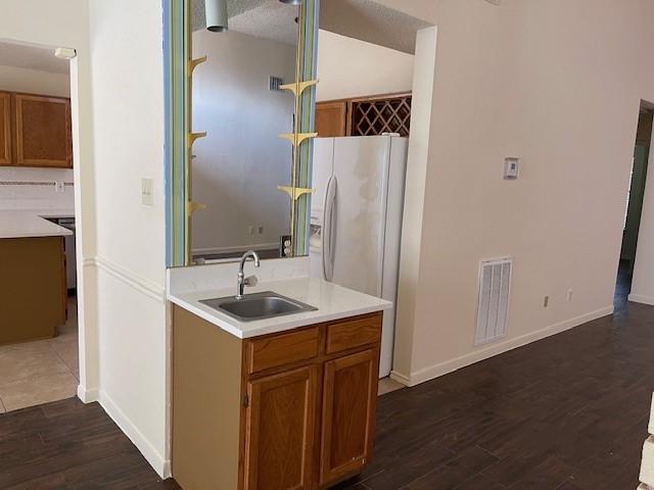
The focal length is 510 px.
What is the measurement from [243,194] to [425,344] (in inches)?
70.1

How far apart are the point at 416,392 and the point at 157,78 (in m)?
2.51

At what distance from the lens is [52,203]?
5.53m

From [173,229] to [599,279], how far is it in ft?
15.8

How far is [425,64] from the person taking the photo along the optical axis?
3281 mm

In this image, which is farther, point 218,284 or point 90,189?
point 90,189

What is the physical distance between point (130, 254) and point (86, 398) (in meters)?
1.12

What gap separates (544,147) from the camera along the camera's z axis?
4.28m

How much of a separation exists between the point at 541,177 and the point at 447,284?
145 cm

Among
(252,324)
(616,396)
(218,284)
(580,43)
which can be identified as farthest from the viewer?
(580,43)

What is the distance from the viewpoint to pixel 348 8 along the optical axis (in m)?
2.92

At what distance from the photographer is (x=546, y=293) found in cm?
468

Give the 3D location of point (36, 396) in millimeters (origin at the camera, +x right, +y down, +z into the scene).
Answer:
(-1799, 939, 3133)

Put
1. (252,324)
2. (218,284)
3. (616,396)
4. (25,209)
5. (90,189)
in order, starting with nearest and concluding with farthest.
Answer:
1. (252,324)
2. (218,284)
3. (90,189)
4. (616,396)
5. (25,209)

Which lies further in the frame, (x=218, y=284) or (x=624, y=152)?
(x=624, y=152)

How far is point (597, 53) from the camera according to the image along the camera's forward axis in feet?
15.3

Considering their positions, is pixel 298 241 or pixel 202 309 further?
pixel 298 241

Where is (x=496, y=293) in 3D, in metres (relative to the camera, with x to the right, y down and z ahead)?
(1.36, 0.39, 4.06)

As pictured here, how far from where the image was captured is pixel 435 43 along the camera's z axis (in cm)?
322

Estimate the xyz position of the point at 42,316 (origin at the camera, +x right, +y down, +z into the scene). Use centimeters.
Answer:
(-231, 58, 411)

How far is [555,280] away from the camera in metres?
4.75

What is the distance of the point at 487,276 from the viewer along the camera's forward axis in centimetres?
396

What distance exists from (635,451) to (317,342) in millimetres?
2035
